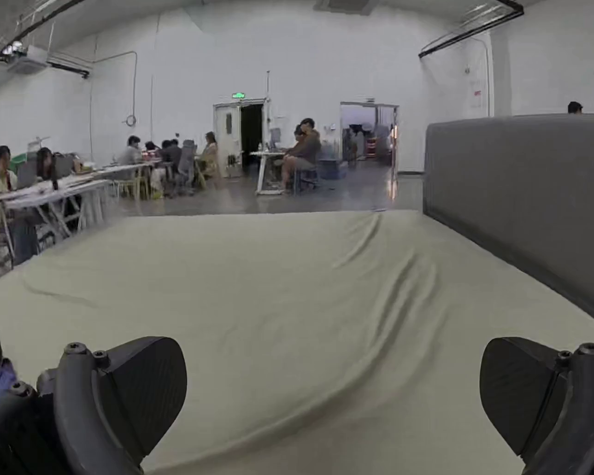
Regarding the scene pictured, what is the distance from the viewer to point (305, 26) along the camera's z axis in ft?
18.542

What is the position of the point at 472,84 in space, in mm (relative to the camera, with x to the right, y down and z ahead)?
(5316, -4684, 5867)

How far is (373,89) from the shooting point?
248.23 inches

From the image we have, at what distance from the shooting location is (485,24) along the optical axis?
3.122 meters

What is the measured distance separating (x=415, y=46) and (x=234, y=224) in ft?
26.317

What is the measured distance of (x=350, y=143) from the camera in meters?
7.011

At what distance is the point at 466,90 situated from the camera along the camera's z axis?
6.121m

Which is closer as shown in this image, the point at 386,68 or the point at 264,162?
the point at 264,162

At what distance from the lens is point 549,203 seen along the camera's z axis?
0.508m

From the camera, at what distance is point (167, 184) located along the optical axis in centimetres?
456.2

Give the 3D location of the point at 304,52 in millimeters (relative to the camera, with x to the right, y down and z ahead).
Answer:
(59, -4993, 5946)

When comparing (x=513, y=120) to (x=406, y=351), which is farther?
(x=513, y=120)

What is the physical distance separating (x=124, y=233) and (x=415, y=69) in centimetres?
810.7

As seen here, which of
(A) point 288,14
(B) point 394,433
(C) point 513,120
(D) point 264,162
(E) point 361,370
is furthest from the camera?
(A) point 288,14

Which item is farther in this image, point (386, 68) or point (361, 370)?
point (386, 68)

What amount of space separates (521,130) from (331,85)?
269.96 inches

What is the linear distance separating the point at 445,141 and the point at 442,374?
1.097 metres

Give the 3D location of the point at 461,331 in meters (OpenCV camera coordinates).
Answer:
(0.339, 0.209, 0.458)

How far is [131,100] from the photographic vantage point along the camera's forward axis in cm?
617.2

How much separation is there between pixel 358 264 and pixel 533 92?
7.798 m

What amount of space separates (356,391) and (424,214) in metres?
1.241

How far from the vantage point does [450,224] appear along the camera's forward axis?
1083 millimetres

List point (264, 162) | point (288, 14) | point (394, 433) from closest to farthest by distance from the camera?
point (394, 433) < point (264, 162) < point (288, 14)
